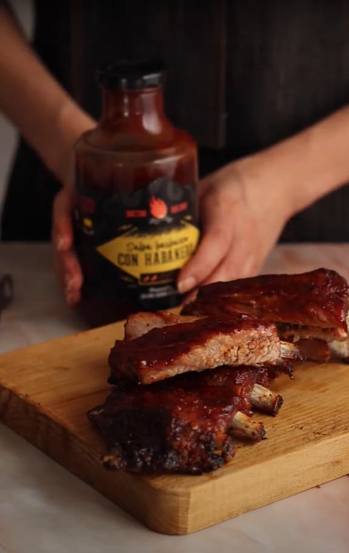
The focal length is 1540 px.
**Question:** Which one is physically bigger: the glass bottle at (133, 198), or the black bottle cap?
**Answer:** The glass bottle

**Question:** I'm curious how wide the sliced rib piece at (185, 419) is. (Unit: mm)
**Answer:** 60 mm

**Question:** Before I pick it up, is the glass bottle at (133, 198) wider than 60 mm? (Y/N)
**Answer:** Y

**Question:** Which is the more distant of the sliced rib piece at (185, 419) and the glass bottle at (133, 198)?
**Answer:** The glass bottle

